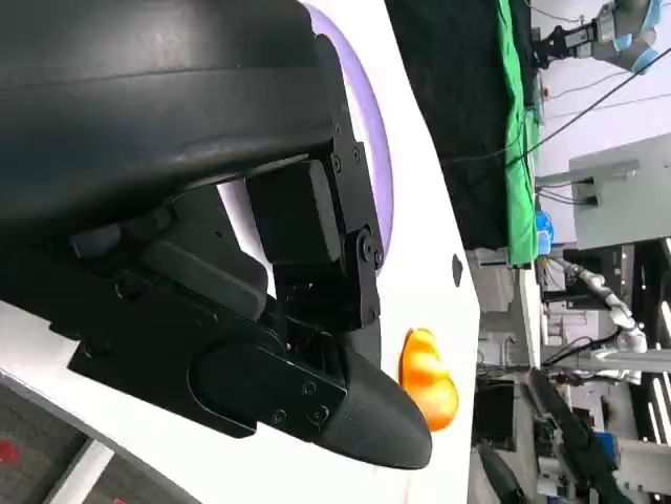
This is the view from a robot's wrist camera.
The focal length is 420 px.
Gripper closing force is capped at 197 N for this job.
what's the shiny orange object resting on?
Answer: the white table
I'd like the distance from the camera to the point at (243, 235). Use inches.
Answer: roughly 8.8 inches
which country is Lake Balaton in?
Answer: Lake Balaton is in Hungary.
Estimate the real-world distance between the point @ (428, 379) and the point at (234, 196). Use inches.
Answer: roughly 10.8 inches
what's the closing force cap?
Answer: 197 N
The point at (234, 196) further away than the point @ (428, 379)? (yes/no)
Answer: no
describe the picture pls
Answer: A wrist-camera view of a black robot gripper over a white table with a purple round item and a shiny orange object, with a cluttered robot lab behind.
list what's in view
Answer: A black gripper, a white table, a purple round item, a shiny orange object, black and green cloth, and other robot arms in the background.
